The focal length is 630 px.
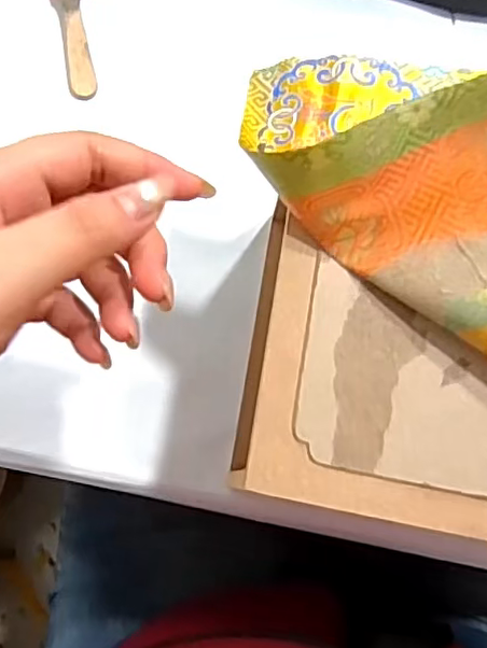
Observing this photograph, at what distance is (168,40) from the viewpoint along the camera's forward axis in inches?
18.23

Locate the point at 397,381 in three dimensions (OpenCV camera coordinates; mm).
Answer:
(60, 22, 258)

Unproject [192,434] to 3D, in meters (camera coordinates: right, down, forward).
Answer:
(-0.032, 0.068, 0.391)

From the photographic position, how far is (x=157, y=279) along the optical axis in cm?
22.5

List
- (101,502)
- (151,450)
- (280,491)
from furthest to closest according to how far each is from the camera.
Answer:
(101,502), (151,450), (280,491)

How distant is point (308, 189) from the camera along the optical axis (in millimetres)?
252

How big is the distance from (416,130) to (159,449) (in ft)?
0.79

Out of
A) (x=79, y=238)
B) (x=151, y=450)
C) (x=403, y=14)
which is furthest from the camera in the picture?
(x=403, y=14)

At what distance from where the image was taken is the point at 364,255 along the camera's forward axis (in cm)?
26.5

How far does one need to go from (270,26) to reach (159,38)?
0.279ft

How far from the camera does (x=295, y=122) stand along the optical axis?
0.29 m

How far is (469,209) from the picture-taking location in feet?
0.83

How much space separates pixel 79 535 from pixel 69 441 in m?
0.19

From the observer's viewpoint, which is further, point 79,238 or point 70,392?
point 70,392

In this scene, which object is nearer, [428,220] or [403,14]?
[428,220]

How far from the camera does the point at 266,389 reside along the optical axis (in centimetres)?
25.7

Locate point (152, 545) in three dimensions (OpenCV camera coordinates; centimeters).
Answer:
(-7.7, 18.4, 52.7)

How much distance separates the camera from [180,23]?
467 millimetres

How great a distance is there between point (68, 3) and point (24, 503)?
0.84 m

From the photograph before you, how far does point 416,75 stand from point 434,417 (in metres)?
0.15

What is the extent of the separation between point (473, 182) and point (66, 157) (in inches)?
6.09

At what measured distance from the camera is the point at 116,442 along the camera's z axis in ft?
1.28
